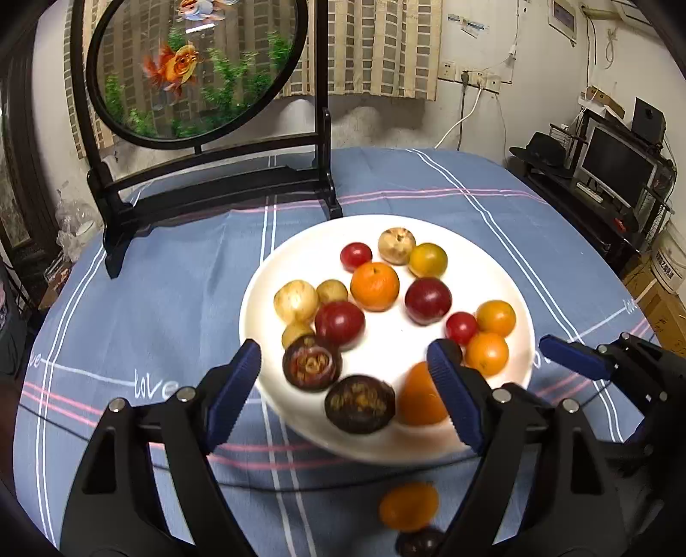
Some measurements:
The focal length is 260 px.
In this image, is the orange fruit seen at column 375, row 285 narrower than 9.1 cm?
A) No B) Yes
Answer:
B
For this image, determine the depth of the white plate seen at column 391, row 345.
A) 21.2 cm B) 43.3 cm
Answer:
A
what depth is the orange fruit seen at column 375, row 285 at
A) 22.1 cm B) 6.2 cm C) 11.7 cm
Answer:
A
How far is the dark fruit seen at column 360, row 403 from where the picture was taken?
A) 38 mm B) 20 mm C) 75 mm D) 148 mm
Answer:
D
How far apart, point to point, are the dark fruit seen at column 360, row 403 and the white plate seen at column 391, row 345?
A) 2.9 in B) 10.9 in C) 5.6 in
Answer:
A
